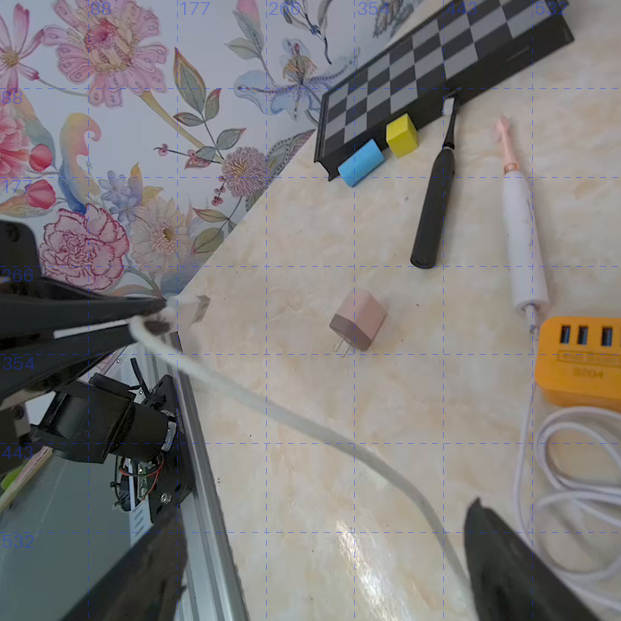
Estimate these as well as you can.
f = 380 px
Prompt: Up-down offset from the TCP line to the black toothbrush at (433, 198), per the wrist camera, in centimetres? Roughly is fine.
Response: 2 up

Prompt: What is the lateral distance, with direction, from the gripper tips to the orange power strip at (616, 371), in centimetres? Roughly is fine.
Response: 17 to the right

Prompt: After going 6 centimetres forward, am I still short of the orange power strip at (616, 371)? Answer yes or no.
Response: Yes

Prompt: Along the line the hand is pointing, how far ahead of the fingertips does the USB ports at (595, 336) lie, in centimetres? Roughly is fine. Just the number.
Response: 14

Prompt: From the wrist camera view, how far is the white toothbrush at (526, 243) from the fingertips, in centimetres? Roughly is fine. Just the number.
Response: 28

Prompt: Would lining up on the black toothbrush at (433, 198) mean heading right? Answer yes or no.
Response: Yes

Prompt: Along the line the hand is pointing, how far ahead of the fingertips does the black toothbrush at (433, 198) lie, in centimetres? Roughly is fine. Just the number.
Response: 33

